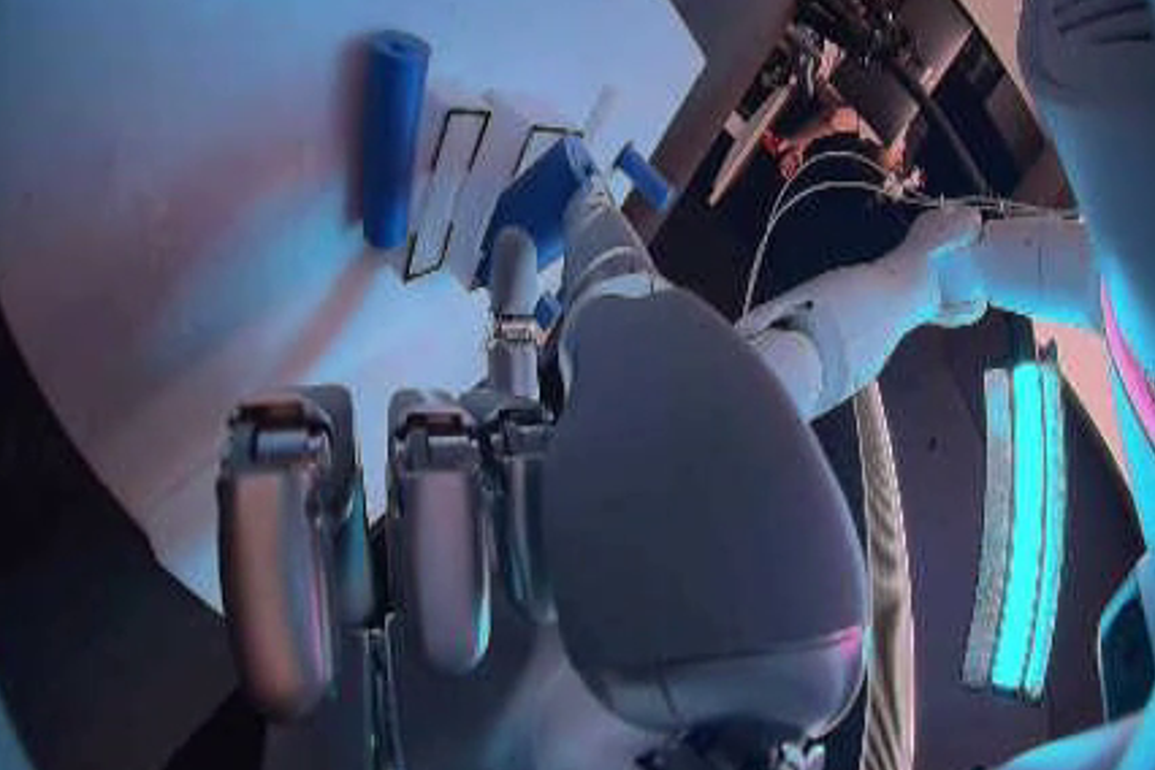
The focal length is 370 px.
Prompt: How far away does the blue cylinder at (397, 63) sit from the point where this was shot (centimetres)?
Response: 6.9

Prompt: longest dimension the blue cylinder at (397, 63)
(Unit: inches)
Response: 2.0

